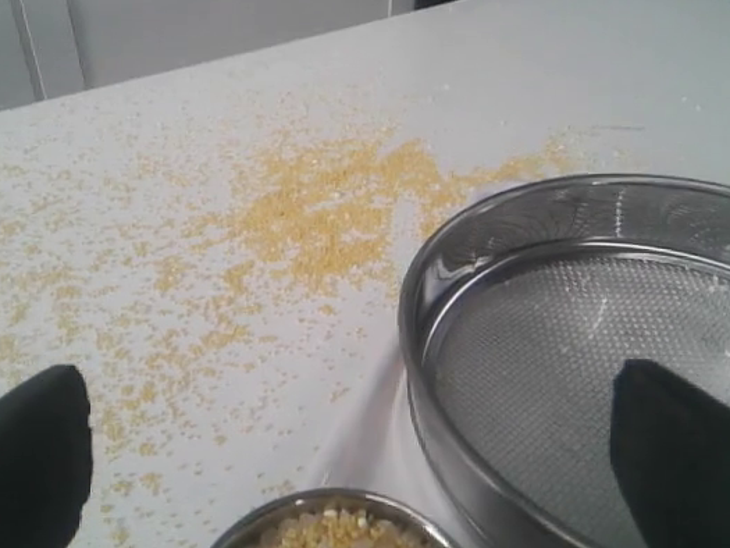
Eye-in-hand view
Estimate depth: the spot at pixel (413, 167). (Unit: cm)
about 43.4 cm
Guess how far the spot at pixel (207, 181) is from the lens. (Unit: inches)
about 16.3 in
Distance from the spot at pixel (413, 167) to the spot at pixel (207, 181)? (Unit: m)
about 0.129 m
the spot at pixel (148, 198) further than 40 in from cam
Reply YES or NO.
NO
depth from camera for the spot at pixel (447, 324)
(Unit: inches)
about 12.2 in
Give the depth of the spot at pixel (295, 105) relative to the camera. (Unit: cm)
about 49.5 cm
